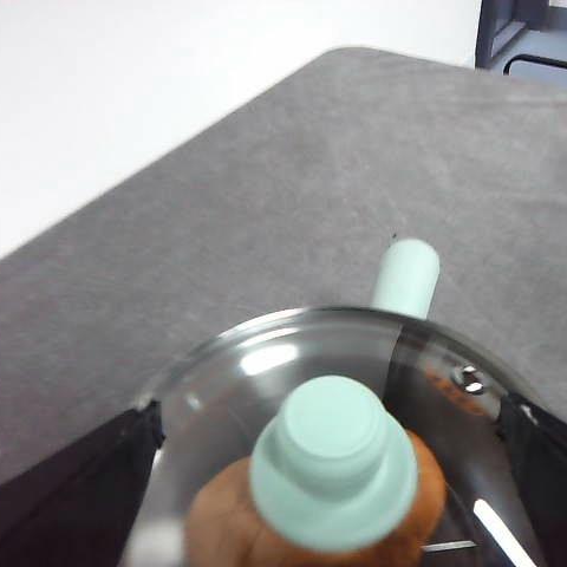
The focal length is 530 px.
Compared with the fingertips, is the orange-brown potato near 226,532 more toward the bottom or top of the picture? bottom
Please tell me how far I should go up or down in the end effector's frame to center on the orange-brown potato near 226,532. down: 6.1 cm
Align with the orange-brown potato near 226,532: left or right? left
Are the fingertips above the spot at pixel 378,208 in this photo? no
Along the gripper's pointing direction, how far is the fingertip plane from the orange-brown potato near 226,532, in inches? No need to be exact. 1 inch
